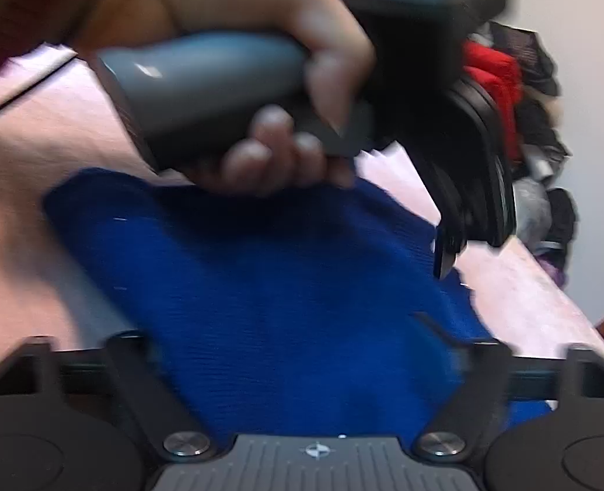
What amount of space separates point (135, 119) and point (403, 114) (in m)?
0.136

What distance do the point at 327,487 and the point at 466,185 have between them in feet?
0.661

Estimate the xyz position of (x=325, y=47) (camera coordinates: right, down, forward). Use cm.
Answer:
(0.9, -7.9, 16.3)

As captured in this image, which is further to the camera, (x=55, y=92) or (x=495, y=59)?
(x=495, y=59)

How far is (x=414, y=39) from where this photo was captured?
6.91 inches

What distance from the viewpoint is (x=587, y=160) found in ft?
6.430

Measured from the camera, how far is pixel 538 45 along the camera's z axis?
5.552 feet

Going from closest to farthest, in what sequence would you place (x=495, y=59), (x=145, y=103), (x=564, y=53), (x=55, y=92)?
1. (x=145, y=103)
2. (x=55, y=92)
3. (x=495, y=59)
4. (x=564, y=53)

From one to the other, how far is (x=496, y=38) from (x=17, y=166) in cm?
214.1

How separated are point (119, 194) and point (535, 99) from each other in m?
2.084

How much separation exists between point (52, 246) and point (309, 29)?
0.435ft

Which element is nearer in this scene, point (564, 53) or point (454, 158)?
point (454, 158)

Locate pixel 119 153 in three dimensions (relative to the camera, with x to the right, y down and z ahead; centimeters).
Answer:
(-9.6, -4.7, 21.1)

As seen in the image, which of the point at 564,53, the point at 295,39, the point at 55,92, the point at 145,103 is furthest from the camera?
the point at 564,53

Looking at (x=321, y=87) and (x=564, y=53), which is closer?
(x=321, y=87)

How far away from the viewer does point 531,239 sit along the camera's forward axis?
1.841 m

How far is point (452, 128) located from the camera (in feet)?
0.665

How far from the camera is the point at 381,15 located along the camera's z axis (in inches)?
6.87

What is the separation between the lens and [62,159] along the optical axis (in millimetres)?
179

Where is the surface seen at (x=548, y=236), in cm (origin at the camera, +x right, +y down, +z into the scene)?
(119.2, -2.7, 187.8)

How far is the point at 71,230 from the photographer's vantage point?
15.1 cm

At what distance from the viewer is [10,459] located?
4.7cm

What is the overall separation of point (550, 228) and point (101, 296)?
2148 mm
